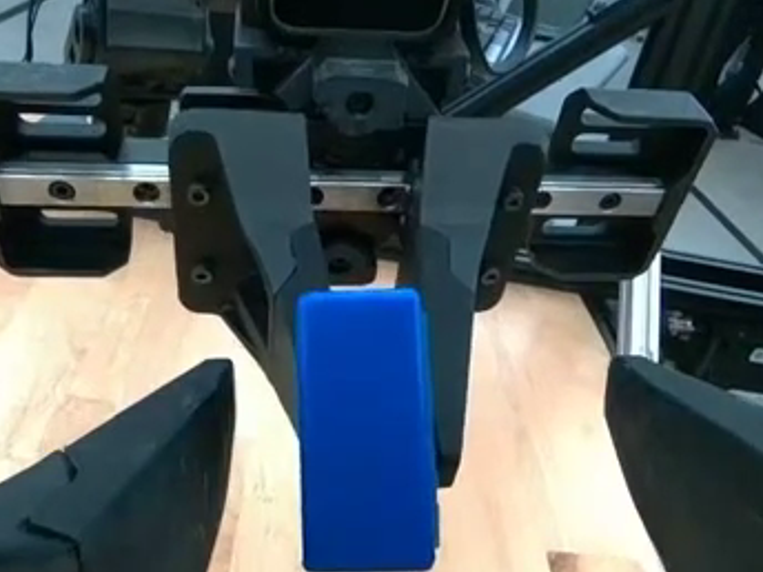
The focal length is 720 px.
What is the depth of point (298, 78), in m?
0.18
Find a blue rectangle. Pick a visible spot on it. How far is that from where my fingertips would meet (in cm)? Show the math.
Where the fingertips would meet: pixel (418, 381), depth ≈ 11.0 cm
Blue rectangle: pixel (362, 349), depth ≈ 9.4 cm
Forward = object depth − fingertip depth = 9.4 − 11.0 = -1.6 cm
Right of the fingertips ≈ -0.9 cm
Down from the fingertips ≈ -0.7 cm
Total distance = √(forward² + right² + down²) = √((-1.6)² + (-0.9)² + (-0.7)²) = 2.0 cm
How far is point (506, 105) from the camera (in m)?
0.48
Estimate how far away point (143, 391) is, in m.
0.37
